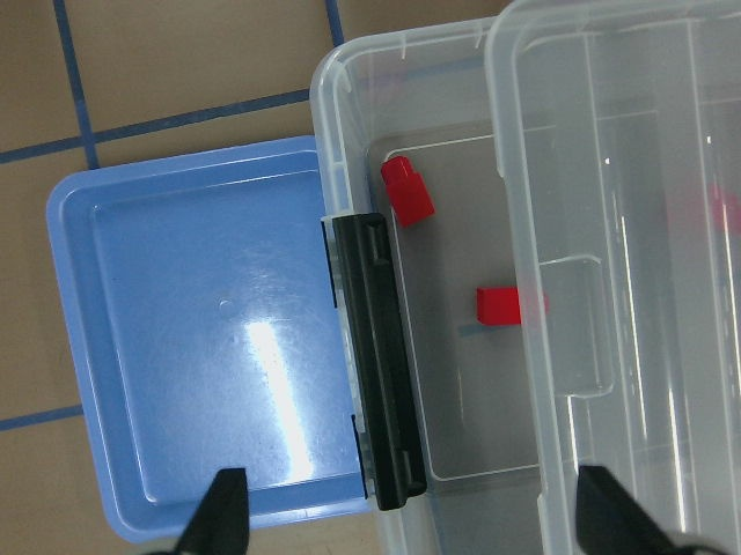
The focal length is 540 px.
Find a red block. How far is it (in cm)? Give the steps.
Pixel: (408, 191)
Edge pixels: (393, 158), (419, 222)
Span in pixels = sqrt((419 - 393)^2 + (222 - 158)^2) = 69 px
Real span: about 5.9 cm
Depth = focal length * real span / span in pixels = 540 * 5.9 / 69 = 46.2 cm
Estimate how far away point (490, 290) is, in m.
0.462
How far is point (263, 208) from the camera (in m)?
0.485
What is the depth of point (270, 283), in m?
0.489
